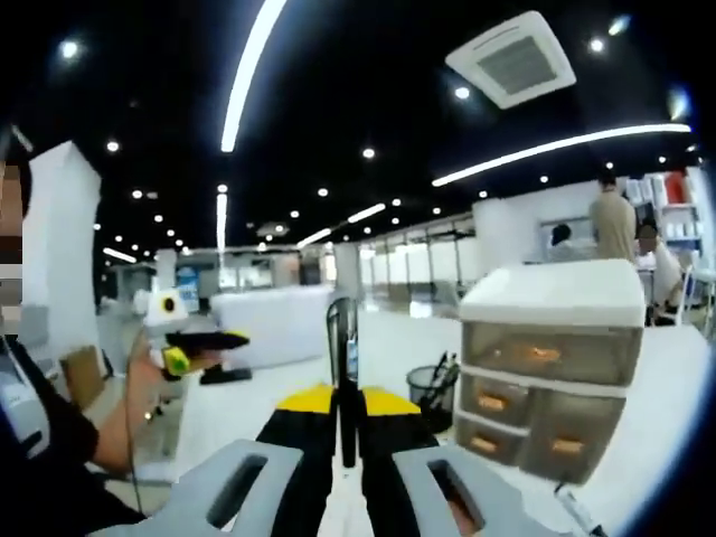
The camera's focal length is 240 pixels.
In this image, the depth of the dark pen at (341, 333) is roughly 0.1 m.
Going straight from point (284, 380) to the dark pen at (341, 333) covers 0.6 m.
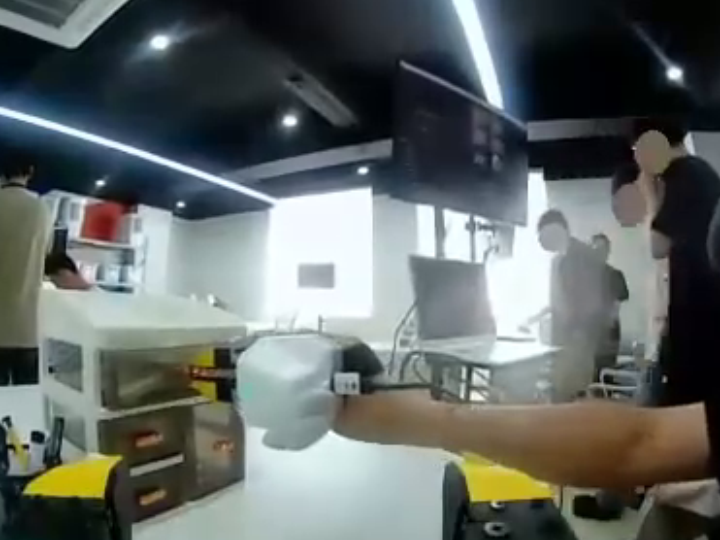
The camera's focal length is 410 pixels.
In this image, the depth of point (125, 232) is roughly 4.9 m.
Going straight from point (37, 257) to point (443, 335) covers 1.6 m.
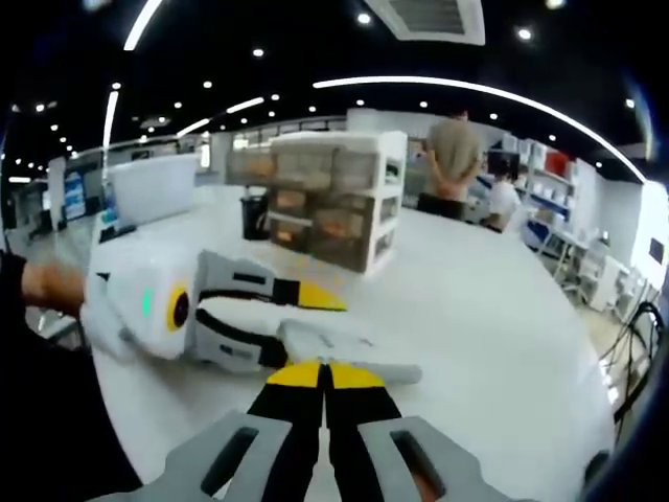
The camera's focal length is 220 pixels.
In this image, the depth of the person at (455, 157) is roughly 1.2 m.
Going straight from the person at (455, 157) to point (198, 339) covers 1.7 m.
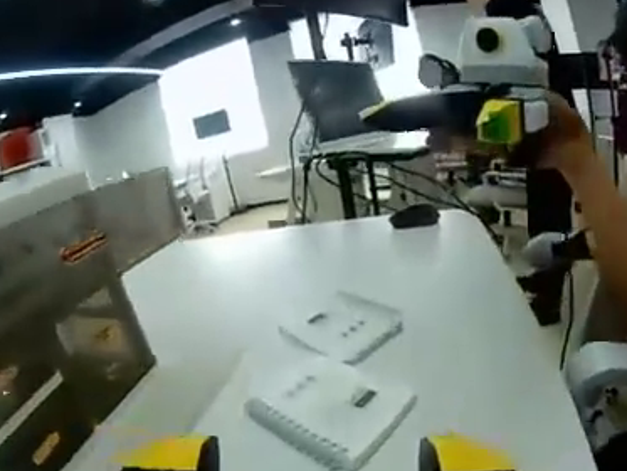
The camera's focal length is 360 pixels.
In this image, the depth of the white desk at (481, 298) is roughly 0.4 m.
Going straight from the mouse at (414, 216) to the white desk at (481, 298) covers 0.3 m.
